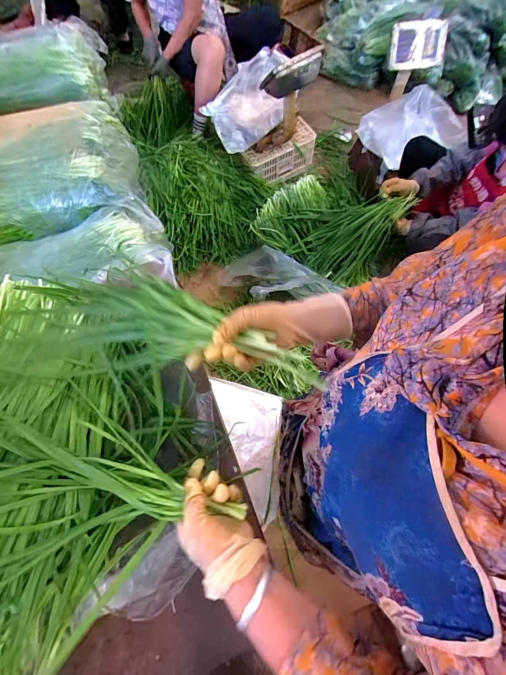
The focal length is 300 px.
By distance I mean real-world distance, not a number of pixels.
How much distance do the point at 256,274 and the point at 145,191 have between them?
62.7 centimetres

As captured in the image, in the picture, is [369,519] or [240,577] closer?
[369,519]

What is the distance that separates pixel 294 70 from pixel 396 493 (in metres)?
1.444

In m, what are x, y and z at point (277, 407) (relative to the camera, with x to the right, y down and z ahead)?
(0.079, 0.226, 0.983)

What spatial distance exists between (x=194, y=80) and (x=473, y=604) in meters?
2.436

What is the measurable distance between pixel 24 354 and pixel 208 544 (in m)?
0.384

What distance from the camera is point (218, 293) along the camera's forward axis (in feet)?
4.701

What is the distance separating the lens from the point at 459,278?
25.1 centimetres

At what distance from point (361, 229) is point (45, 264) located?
1072mm

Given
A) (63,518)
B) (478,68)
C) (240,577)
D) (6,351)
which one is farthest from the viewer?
(478,68)

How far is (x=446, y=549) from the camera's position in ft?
0.644

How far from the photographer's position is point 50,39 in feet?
3.884

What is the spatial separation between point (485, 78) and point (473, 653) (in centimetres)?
253.9

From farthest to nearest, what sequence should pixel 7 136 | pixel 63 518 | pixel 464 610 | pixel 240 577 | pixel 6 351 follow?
1. pixel 7 136
2. pixel 6 351
3. pixel 63 518
4. pixel 240 577
5. pixel 464 610

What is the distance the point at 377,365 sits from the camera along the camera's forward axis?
0.299 m

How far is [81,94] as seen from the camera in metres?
1.272

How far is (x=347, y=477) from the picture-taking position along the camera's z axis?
0.278 meters

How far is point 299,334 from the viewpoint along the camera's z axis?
39.2 cm

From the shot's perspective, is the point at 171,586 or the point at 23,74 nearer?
the point at 171,586

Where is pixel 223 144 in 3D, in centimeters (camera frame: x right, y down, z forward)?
(-14.2, -93.7, 147.4)

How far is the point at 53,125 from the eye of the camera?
3.364 ft

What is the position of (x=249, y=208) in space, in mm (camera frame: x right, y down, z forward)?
(-18, -650, 1528)

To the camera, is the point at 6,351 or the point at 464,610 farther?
the point at 6,351
